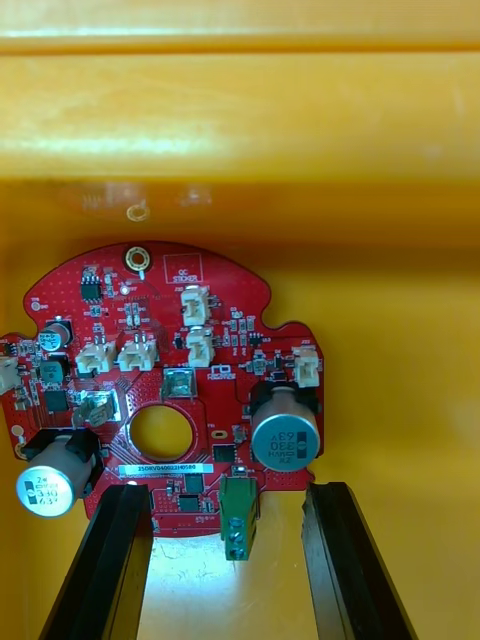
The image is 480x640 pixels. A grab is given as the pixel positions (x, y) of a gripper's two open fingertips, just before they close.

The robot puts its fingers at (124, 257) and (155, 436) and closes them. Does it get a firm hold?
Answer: Yes

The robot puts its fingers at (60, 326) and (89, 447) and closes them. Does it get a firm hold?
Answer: No

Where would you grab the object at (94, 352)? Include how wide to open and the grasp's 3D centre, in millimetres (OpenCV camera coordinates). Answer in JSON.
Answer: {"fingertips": [[113, 301], [128, 402]], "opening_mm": 28, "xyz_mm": [-29, 11, 104]}

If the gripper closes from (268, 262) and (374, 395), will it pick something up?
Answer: No

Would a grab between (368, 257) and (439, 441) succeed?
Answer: No

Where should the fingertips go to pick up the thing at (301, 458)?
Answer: [[240, 350], [343, 448]]

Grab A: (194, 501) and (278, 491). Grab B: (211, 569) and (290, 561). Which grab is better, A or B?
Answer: A

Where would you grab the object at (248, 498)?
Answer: [[182, 508], [293, 508]]

